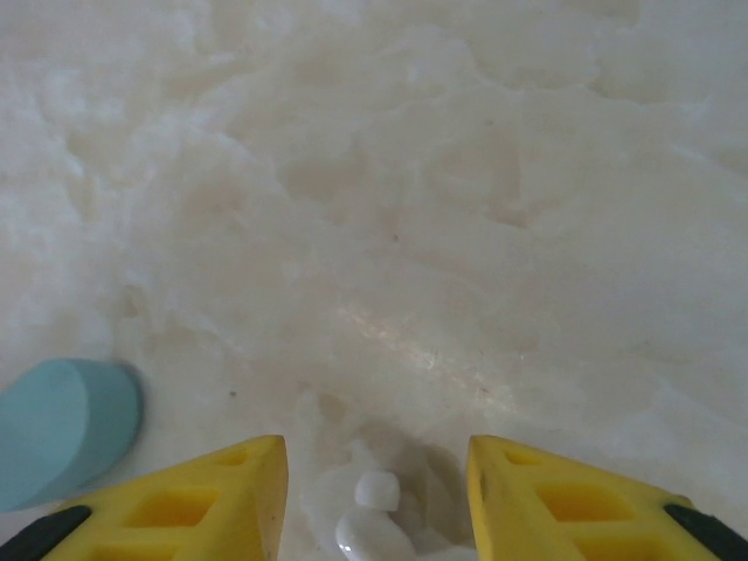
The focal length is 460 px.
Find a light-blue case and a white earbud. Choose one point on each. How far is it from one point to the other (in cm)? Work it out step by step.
Light-blue case: pixel (59, 427), depth ≈ 14.4 cm
White earbud: pixel (380, 514), depth ≈ 12.6 cm
Gap in the image plane ≈ 10.3 cm
Depth gap = 14.4 − 12.6 = 1.8 cm
Straight-line distance = √(gap in the image plane² + depth gap²) = √(10.3² + 1.8²) = 10.5 cm
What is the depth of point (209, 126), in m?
0.183
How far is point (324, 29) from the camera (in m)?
0.172
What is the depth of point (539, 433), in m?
0.116
